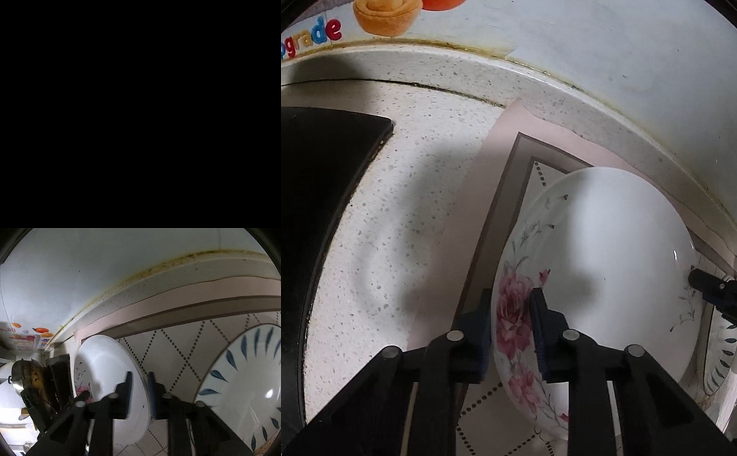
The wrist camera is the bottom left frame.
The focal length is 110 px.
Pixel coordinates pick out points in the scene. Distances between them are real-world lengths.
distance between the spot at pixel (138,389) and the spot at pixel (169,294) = 14.2 centimeters.
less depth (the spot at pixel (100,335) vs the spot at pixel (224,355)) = The spot at pixel (224,355).
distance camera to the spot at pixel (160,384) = 9.4 centimeters.
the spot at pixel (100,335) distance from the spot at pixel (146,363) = 8.6 centimeters.
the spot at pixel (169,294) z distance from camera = 13.1 centimeters.
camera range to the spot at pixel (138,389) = 15.3 centimeters.
